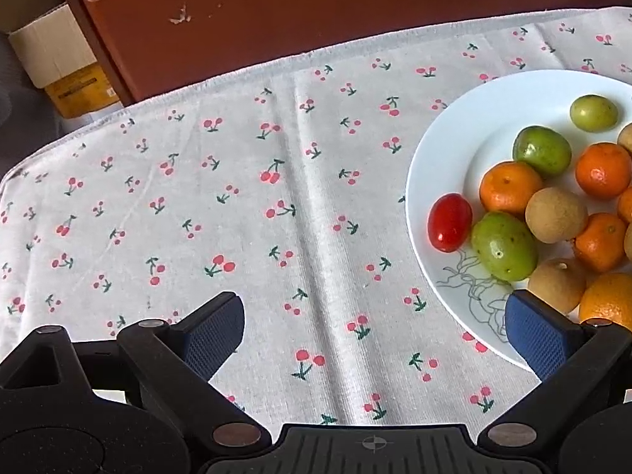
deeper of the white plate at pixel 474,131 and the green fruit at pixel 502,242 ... the white plate
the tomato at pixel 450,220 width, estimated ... 2.2 centimeters
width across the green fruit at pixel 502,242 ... 3.6 centimeters
